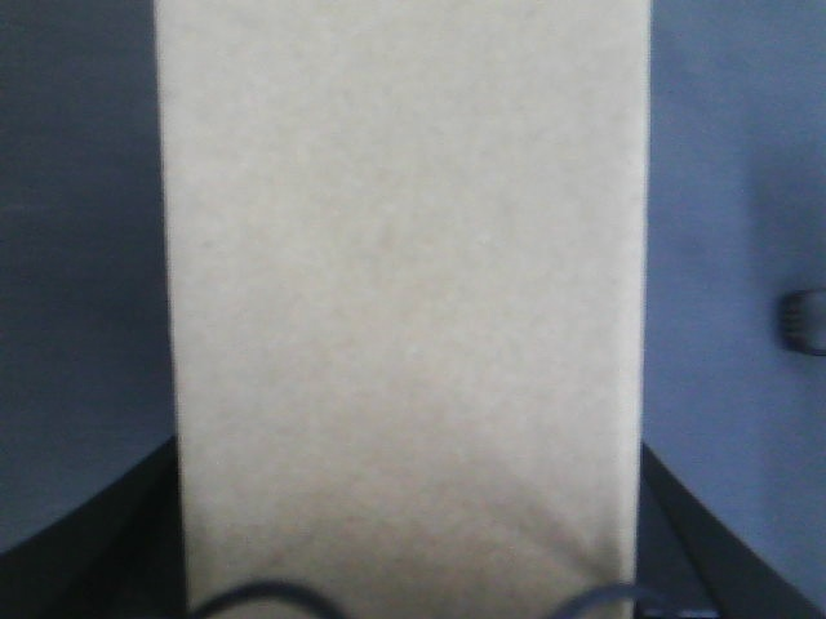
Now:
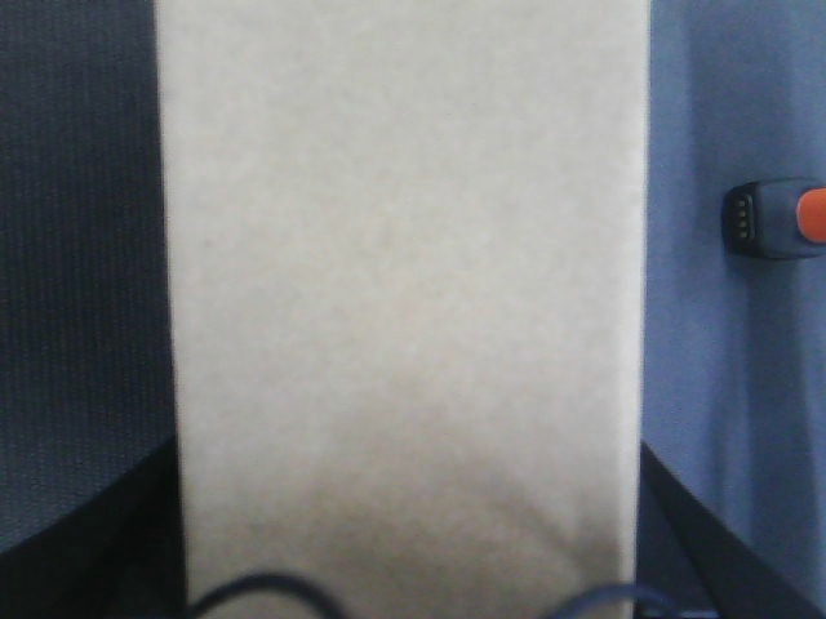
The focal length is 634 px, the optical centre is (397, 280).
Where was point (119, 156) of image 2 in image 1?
hidden
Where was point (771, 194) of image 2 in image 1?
[822, 300]
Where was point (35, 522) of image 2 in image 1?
hidden
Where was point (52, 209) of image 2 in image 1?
hidden
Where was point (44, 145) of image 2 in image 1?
hidden
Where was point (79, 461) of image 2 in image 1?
hidden
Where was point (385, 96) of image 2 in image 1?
moved
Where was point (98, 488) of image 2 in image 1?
hidden
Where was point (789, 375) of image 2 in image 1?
out of view
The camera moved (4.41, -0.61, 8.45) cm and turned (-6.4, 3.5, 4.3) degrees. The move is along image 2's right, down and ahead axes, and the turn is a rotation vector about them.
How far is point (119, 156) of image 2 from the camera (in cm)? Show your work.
Match in image 1: hidden, so can't triangulate
Depth by eye ≈ 18.5 cm
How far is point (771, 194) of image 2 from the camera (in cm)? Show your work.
Match in image 1: (822, 300)
Lens distortion: small
With the camera's turn undone = (822, 300) rotated by (6.4, -3.5, -4.3) degrees = (768, 200)
Shift in y = 200 − 194 = 6 px, too small to triangulate
Depth by eye ≈ 33.4 cm
